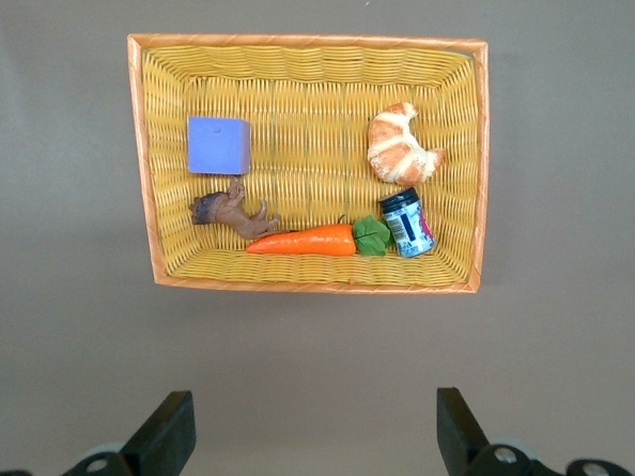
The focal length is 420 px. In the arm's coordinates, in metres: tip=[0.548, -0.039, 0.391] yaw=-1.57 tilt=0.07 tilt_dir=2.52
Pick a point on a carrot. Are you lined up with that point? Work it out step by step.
Carrot: pixel (326, 240)
Spot straight below the gripper: (345, 243)
Gap right in the picture ≈ -0.023 m
Gap up in the picture ≈ 0.004 m
Picture right, in the arm's axes = (cos(yaw), sin(yaw)) = (cos(-1.57), sin(-1.57)) = (0.001, -1.000)
Picture up, in the arm's axes = (-sin(yaw), cos(yaw)) = (1.000, 0.001)
Move = gap right * picture right + gap up * picture up = -0.023 * (0.001, -1.000) + 0.004 * (1.000, 0.001) = (0.004, 0.023) m
New position = tip + move = (0.548, -0.039) + (0.004, 0.023) = (0.552, -0.016) m
Distance to move = sqrt(0.004^2 + 0.023^2) = 0.023 m
Lined up (within 0.02 m)? 0.023 >= 0.02, so no
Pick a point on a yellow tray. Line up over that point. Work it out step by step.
Yellow tray: pixel (310, 92)
Spot straight below the gripper: (345, 243)
Gap right in the picture ≈ -0.041 m
Gap up in the picture ≈ 0.184 m
Picture right, in the arm's axes = (cos(yaw), sin(yaw)) = (cos(-1.57), sin(-1.57)) = (0.001, -1.000)
Picture up, in the arm's axes = (-sin(yaw), cos(yaw)) = (1.000, 0.001)
Move = gap right * picture right + gap up * picture up = -0.041 * (0.001, -1.000) + 0.184 * (1.000, 0.001) = (0.184, 0.041) m
New position = tip + move = (0.548, -0.039) + (0.184, 0.041) = (0.732, 0.002) m
Distance to move = sqrt(0.184^2 + 0.041^2) = 0.189 m
Lined up already (within 0.02 m)? 0.189 >= 0.02, so no
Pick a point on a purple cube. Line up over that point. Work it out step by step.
Purple cube: pixel (217, 140)
Spot straight below the gripper: (345, 243)
Gap right in the picture ≈ -0.141 m
Gap up in the picture ≈ 0.124 m
Picture right, in the arm's axes = (cos(yaw), sin(yaw)) = (cos(-1.57), sin(-1.57)) = (0.001, -1.000)
Picture up, in the arm's axes = (-sin(yaw), cos(yaw)) = (1.000, 0.001)
Move = gap right * picture right + gap up * picture up = -0.141 * (0.001, -1.000) + 0.124 * (1.000, 0.001) = (0.124, 0.141) m
New position = tip + move = (0.548, -0.039) + (0.124, 0.141) = (0.672, 0.102) m
Distance to move = sqrt(0.124^2 + 0.141^2) = 0.188 m
Lined up already (within 0.02 m)? 0.188 >= 0.02, so no
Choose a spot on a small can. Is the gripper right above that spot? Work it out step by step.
Small can: pixel (402, 210)
Spot straight below the gripper: (345, 243)
Gap right in the picture ≈ 0.069 m
Gap up in the picture ≈ 0.041 m
Picture right, in the arm's axes = (cos(yaw), sin(yaw)) = (cos(-1.57), sin(-1.57)) = (0.001, -1.000)
Picture up, in the arm's axes = (-sin(yaw), cos(yaw)) = (1.000, 0.001)
Move = gap right * picture right + gap up * picture up = 0.069 * (0.001, -1.000) + 0.041 * (1.000, 0.001) = (0.041, -0.069) m
New position = tip + move = (0.548, -0.039) + (0.041, -0.069) = (0.589, -0.108) m
Distance to move = sqrt(0.041^2 + (-0.069)^2) = 0.080 m
Lined up (within 0.02 m)? 0.080 >= 0.02, so no
